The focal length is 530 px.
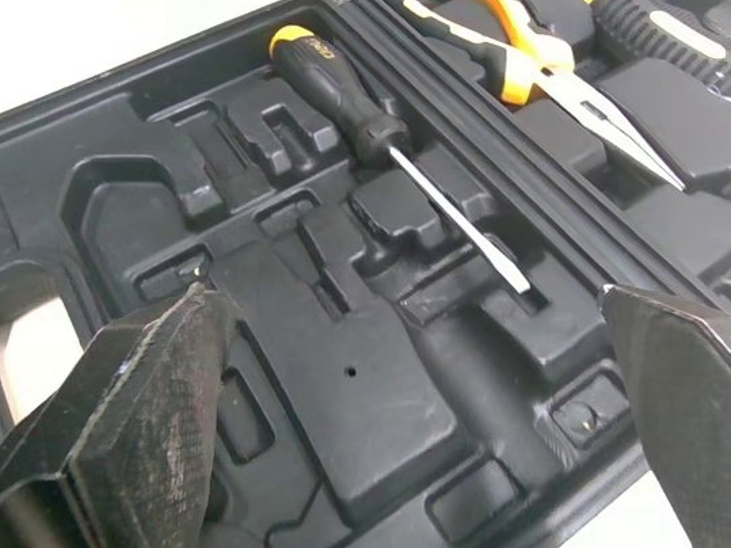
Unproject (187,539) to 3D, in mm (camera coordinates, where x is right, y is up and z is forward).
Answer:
(-24, -36, 73)

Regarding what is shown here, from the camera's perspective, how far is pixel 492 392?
15.5 cm

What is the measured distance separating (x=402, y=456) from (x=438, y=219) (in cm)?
8.1

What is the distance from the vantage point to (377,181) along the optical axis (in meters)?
0.191

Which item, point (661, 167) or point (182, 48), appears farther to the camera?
point (182, 48)

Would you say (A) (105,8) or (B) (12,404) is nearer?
(B) (12,404)

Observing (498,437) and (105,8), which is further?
(105,8)

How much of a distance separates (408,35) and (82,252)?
0.153 metres

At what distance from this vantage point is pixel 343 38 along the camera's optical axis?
0.228 metres

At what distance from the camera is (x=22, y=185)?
0.647ft

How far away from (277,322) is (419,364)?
0.046m

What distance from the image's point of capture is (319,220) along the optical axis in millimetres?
184

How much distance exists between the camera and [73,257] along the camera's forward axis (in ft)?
0.588

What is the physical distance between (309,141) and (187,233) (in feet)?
0.189

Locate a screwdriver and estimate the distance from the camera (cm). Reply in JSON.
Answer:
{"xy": [350, 103], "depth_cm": 20.8}

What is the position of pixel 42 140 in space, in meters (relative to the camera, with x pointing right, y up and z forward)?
(-0.126, 0.052, 0.209)

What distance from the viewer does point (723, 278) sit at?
0.167 m

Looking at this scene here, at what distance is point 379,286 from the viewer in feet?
0.583
